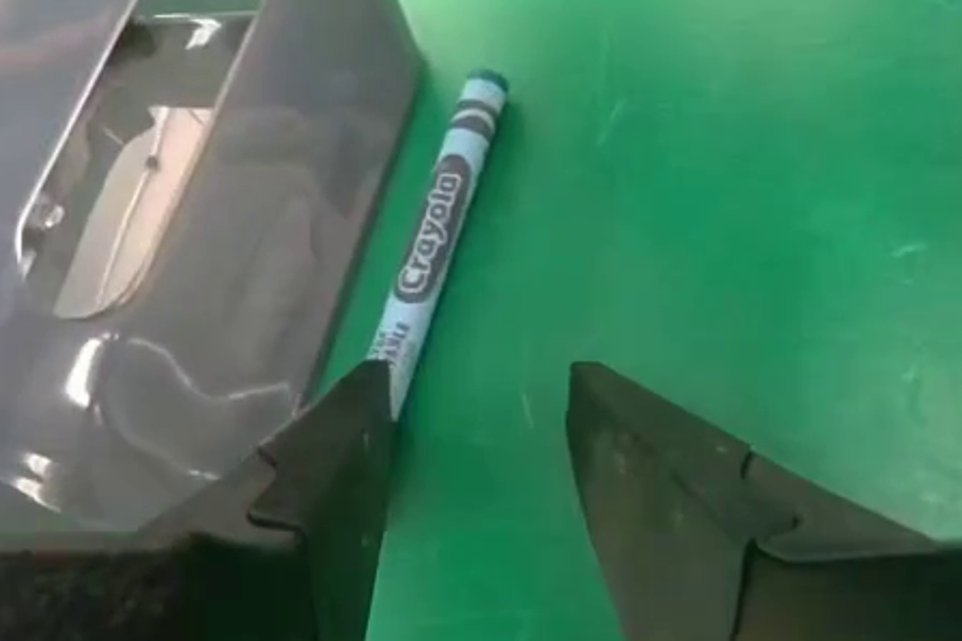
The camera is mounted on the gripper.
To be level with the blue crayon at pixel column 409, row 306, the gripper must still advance 14mm.
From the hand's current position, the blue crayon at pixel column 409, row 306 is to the left.
